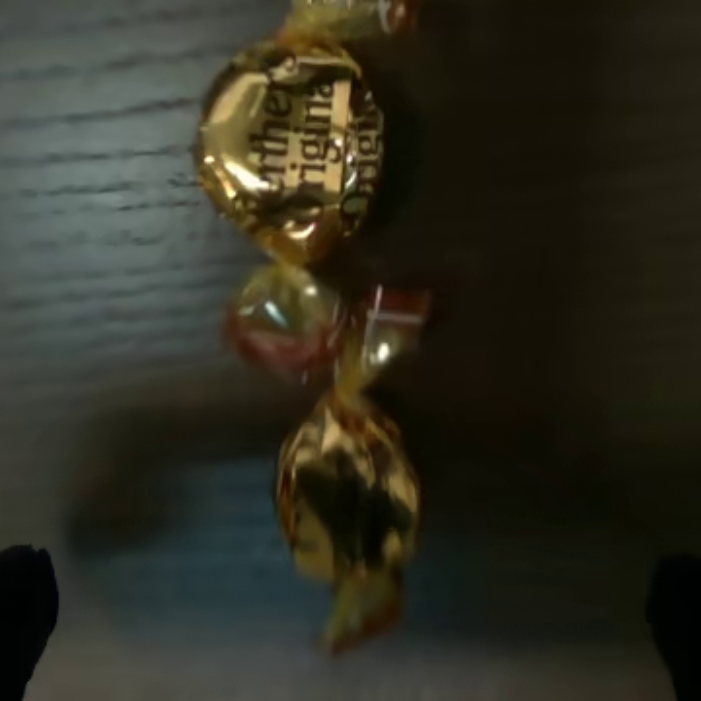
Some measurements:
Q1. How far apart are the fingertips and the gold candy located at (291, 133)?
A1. 6.3 cm

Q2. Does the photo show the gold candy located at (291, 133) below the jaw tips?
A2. no

